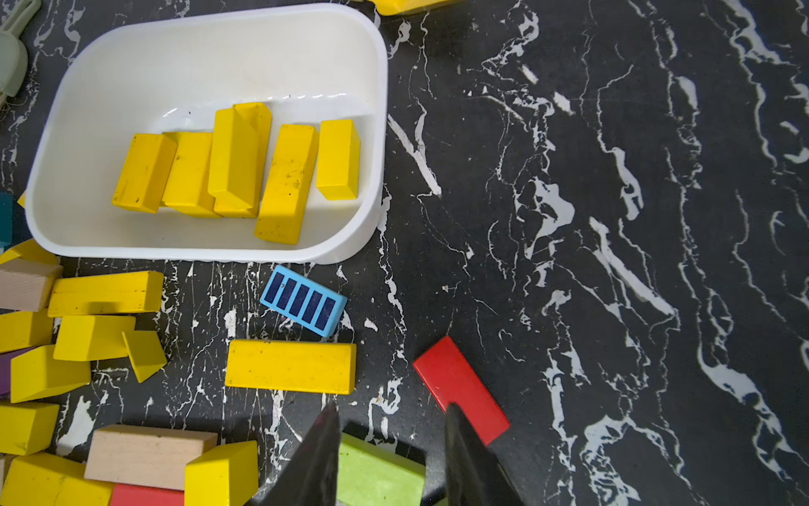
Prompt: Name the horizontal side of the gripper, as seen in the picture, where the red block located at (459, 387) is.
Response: right

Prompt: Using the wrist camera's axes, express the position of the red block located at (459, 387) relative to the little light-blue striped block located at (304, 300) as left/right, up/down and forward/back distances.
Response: 105 mm right, 47 mm down, 26 mm back

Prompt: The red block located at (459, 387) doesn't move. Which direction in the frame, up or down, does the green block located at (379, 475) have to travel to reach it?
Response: up

